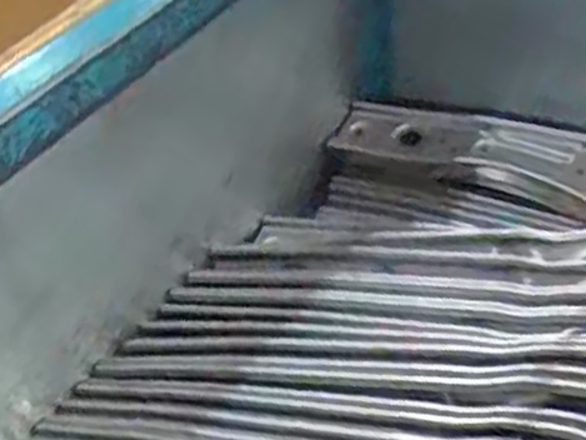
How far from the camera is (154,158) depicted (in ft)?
3.500

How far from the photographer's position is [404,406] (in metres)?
0.616

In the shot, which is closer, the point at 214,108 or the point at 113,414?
the point at 113,414

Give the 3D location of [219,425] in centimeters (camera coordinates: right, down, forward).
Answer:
(-5.2, 14.5, 64.0)

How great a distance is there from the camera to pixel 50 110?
1.903 feet

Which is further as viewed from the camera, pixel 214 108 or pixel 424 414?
pixel 214 108

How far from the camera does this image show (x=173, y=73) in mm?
1058

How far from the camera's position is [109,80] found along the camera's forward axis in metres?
0.625

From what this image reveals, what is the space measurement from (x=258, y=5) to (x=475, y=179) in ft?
1.068

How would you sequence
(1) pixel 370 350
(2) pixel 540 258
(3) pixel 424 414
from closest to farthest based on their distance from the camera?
(3) pixel 424 414 < (1) pixel 370 350 < (2) pixel 540 258

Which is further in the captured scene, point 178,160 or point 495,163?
point 178,160

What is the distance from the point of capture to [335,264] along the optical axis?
0.808 m

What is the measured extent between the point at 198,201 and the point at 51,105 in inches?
19.57

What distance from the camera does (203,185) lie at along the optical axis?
111.8 cm

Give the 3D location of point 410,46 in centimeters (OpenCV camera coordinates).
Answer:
(14.0, -20.5, 109.7)

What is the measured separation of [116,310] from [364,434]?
0.270 metres

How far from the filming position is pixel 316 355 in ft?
2.252

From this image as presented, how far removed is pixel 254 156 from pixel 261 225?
213 mm

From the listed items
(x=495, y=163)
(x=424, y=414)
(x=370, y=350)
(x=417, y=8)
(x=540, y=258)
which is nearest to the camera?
(x=424, y=414)

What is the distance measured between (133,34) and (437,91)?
0.563 meters

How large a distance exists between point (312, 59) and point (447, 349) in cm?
54.4

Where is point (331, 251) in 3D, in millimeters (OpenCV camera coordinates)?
(36, 30, 844)

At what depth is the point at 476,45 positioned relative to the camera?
3.472 feet
